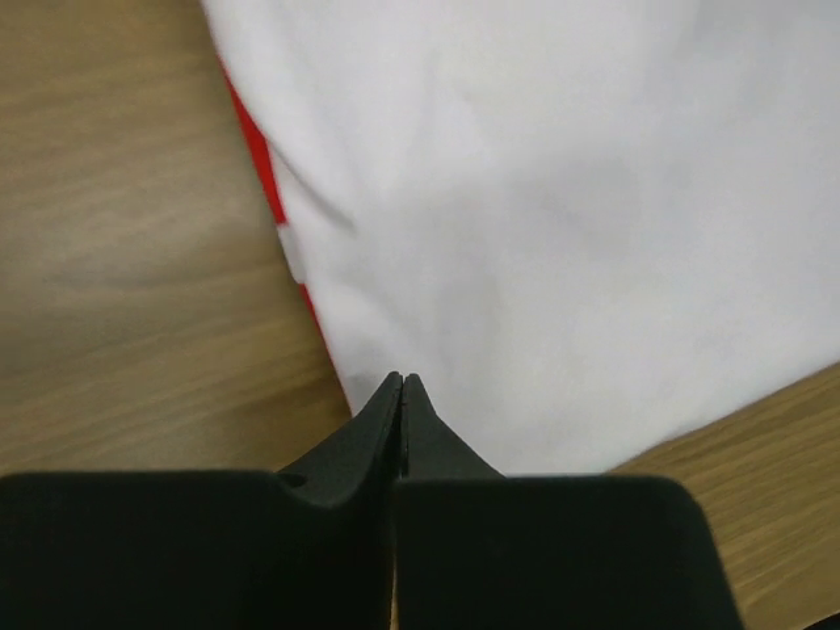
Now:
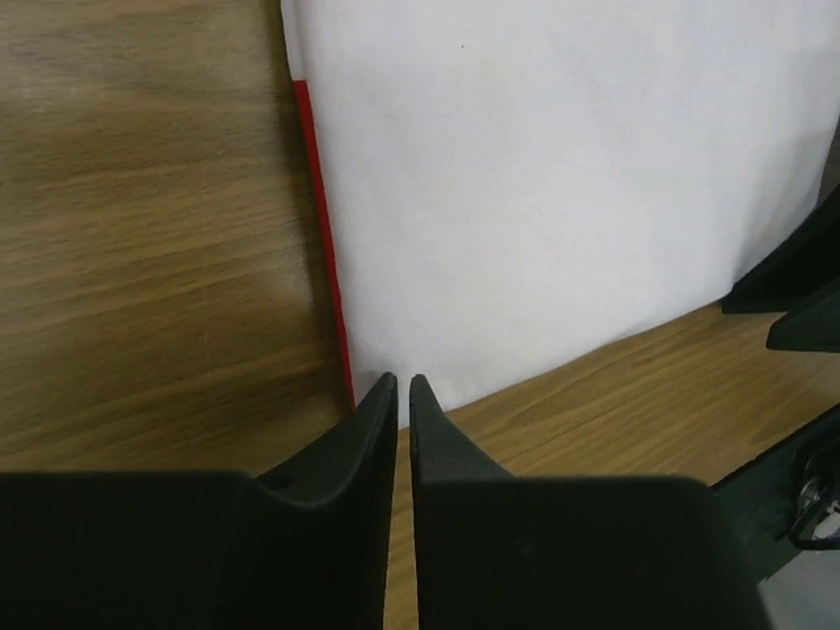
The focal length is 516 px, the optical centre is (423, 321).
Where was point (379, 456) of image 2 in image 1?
on the gripper
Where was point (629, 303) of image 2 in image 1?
[641, 399]
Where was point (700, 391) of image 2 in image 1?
[792, 488]
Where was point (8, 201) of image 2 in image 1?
[52, 376]
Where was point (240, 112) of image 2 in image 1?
[206, 287]
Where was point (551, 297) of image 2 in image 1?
[535, 402]
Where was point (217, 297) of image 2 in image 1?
[204, 429]
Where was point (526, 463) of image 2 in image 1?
hidden
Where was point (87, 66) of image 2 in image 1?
[95, 278]
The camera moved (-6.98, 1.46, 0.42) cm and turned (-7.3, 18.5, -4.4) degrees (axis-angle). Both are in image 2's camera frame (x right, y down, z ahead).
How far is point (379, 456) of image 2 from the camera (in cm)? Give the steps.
Same point in image 1: it moves with the camera, so can't triangulate
Depth by eye ≈ 8.7 cm
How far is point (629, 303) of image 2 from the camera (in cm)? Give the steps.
Same point in image 1: (641, 399)
Lens distortion: small
Corrected for the turn = (641, 399) rotated by (7.3, -18.5, 4.4) degrees = (458, 338)
Shift in x = 458 - 629 = -171 px
Pixels from centre = 458 - 423 = 35 px
Depth = (focal length × move right - pixels from centre × move ahead) / shift = (516 × (-6.98) - 35 × 0.42) / (-171) = (-3601.68 - 14.7) / (-171) = -3616.38 / (-171) = 21.1 cm
